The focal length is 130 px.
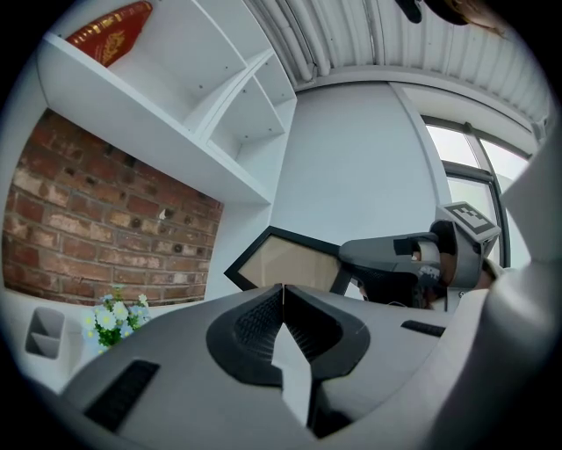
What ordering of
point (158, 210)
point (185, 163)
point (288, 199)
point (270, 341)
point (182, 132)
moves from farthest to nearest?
point (288, 199) → point (158, 210) → point (185, 163) → point (182, 132) → point (270, 341)

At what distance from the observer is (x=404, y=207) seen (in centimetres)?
56.1

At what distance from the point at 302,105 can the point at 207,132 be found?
1.34 metres

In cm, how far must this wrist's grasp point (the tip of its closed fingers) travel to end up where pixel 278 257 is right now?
7.6

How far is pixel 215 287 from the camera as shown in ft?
1.57

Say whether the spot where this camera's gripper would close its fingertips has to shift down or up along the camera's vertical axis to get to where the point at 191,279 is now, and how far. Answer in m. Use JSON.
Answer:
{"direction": "down", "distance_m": 0.194}

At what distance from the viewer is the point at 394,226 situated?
0.57 metres

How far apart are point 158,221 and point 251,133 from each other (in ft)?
1.72

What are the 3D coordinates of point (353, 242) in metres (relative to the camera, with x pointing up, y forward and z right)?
(-0.021, 0.144, 0.083)

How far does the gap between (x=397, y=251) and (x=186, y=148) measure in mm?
371

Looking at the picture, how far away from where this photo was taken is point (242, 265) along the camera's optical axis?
0.19 meters

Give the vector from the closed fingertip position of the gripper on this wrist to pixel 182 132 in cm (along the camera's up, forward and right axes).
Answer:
(21.6, 6.3, -18.4)

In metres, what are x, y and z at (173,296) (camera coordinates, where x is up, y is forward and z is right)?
(-0.299, 0.417, -0.448)

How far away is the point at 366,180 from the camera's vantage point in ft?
2.17

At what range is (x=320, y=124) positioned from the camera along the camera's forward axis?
88.3cm

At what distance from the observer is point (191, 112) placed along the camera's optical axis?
0.967ft

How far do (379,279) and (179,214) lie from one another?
0.60m

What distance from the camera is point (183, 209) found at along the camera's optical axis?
1.475 feet

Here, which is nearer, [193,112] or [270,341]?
[270,341]

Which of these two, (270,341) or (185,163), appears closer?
(270,341)

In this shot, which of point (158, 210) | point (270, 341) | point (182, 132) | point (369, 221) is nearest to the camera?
point (270, 341)

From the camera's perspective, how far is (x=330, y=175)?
75.2cm

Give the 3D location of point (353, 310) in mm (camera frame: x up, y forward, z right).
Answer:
(-50, 63, 41)

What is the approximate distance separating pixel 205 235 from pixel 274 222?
40.8 centimetres

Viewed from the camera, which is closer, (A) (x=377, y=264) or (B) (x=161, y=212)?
(A) (x=377, y=264)

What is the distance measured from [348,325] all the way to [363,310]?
0.059 ft

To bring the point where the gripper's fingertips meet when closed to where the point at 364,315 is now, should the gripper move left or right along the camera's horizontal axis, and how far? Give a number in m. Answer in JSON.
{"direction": "right", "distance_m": 0.037}
